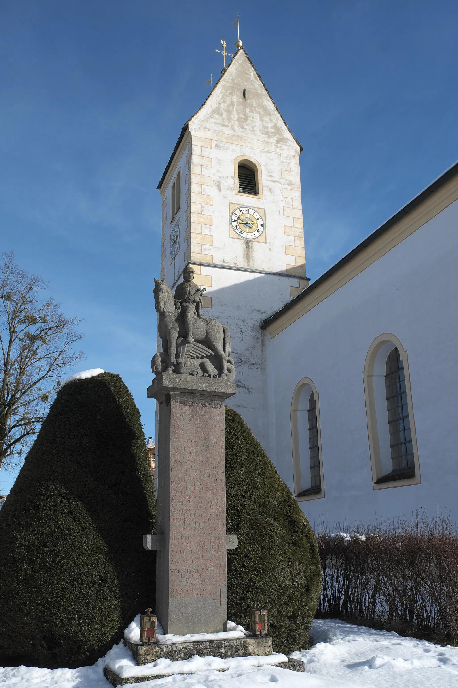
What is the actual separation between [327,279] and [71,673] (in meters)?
12.1

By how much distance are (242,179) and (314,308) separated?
8316 mm

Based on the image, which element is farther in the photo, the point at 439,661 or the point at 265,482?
the point at 265,482

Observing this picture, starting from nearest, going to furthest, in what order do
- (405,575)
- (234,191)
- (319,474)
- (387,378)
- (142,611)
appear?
(142,611) → (405,575) → (387,378) → (319,474) → (234,191)

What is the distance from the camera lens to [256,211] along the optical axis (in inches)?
883

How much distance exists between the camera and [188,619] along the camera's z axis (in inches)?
250

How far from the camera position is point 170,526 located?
6574 mm

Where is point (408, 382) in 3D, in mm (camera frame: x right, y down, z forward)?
(3778, 814, 12516)

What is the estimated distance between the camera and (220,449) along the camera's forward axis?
7.14 m

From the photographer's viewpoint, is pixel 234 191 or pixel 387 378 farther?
pixel 234 191

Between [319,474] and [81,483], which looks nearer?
[81,483]

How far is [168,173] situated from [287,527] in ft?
69.7

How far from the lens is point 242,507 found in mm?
7410

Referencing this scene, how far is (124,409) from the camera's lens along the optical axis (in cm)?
770

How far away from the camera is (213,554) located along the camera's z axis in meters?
6.68

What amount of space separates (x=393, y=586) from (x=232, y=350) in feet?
40.3

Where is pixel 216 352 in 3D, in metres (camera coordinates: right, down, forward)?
(-0.16, 0.11, 7.81)

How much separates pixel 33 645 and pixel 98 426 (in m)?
2.46

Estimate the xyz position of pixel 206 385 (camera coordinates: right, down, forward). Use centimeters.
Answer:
(-27, 51, 726)

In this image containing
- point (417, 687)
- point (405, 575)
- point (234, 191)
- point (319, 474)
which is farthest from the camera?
point (234, 191)

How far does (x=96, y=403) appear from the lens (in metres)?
7.52

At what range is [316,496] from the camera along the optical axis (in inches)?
617

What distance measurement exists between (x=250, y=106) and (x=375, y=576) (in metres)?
20.8
